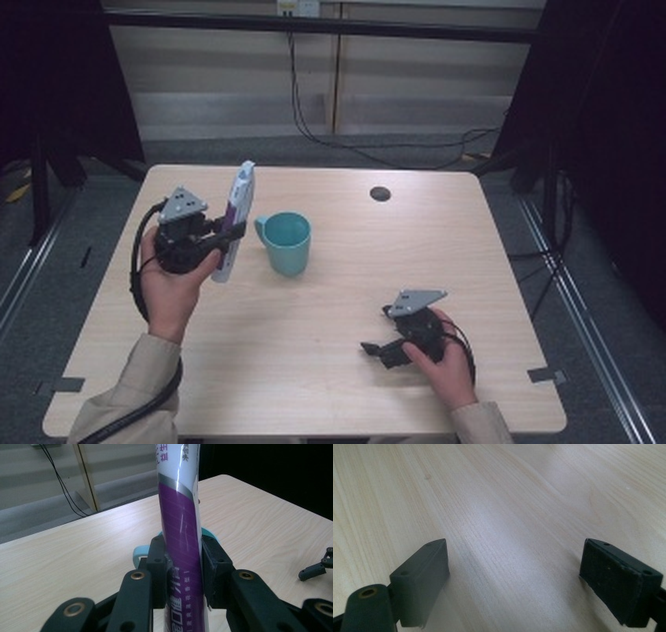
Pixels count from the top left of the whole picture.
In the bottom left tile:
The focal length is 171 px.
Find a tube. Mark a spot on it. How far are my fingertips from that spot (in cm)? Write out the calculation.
Where the fingertips would meet: pixel (181, 549), depth ~ 11.4 cm
Tube: pixel (178, 503), depth ~ 8.2 cm
Forward = object depth - fingertip depth = 8.2 - 11.4 = -3.2 cm
Right of the fingertips ~ -0.4 cm
Down from the fingertips ~ -2.4 cm
Total distance = sqrt(forward**2 + right**2 + down**2) = sqrt((-3.2)**2 + (-0.4)**2 + (-2.4)**2) = 4.0 cm
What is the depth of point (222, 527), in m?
0.415
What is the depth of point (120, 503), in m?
1.668
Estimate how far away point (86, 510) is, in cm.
156.6
